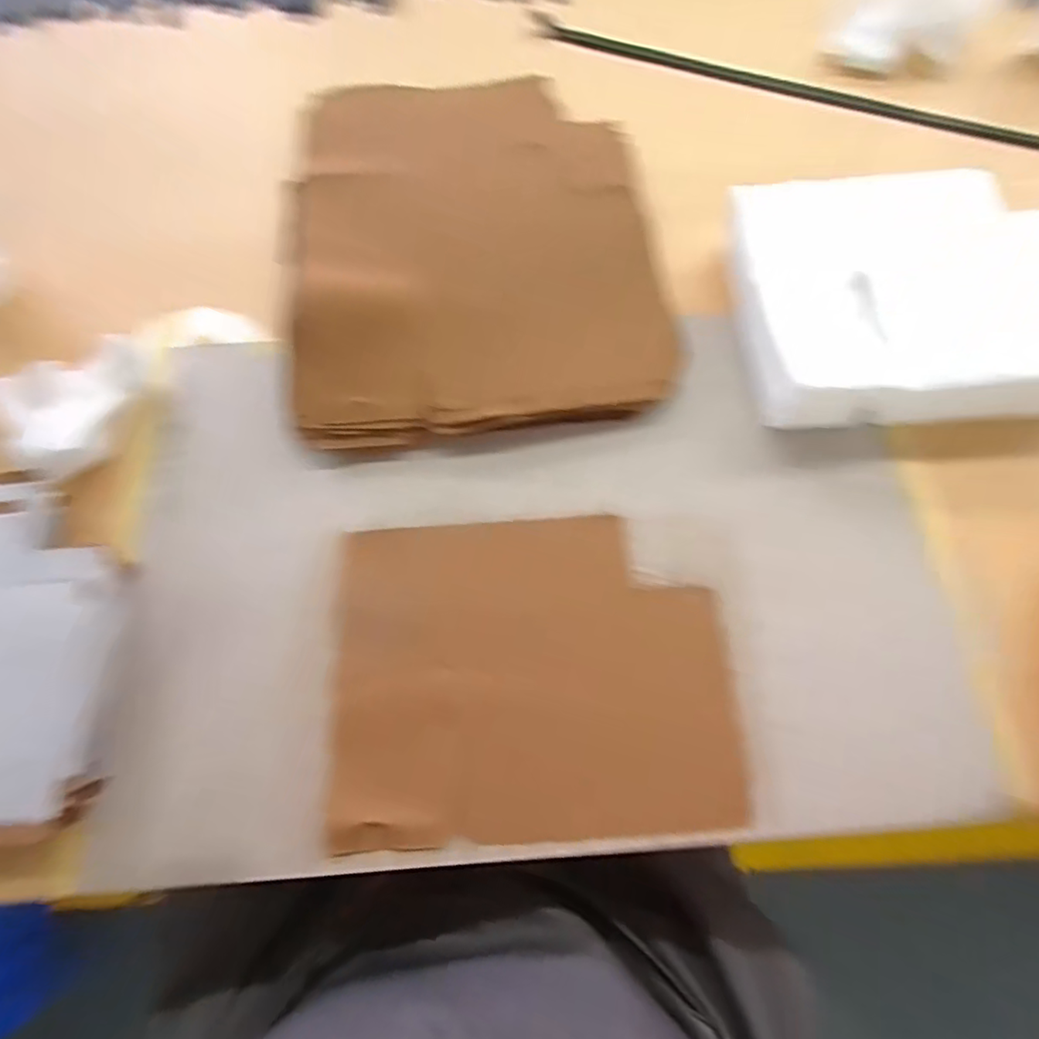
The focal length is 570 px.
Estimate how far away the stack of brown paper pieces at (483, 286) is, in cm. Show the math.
Endpoints: (287, 315), (673, 315)
True size ~ 29.6 cm
Size in pixels = 673 - 287 = 386 px
Depth = focal length * true size / size in pixels = 570 * 29.6 / 386 = 43.7 cm
